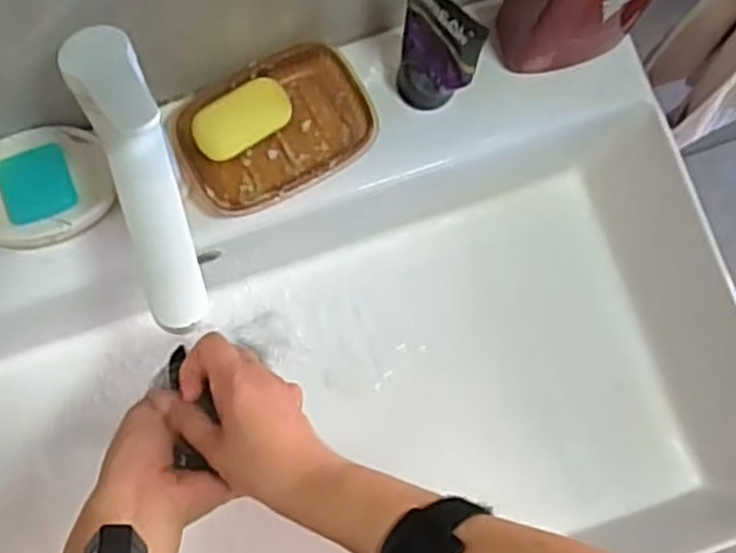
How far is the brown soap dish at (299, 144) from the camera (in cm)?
61.5
